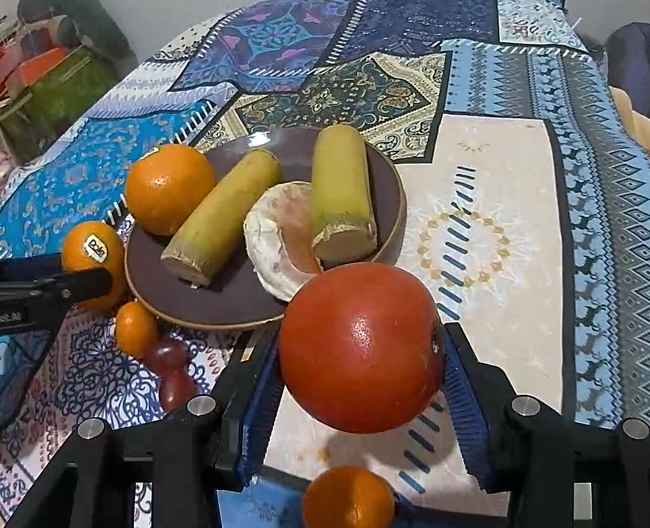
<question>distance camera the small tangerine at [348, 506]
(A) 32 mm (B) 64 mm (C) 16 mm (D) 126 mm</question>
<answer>(D)</answer>
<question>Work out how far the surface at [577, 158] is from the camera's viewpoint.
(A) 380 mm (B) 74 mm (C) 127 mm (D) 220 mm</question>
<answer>(D)</answer>
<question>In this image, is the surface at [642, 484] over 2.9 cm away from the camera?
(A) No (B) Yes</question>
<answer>(B)</answer>
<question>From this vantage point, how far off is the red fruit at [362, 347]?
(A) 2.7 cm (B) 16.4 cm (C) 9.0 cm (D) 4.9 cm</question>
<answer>(C)</answer>
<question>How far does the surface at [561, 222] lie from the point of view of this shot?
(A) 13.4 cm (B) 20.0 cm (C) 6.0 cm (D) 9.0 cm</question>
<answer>(B)</answer>
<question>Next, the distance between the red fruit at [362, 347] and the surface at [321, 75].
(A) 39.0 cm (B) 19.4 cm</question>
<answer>(A)</answer>
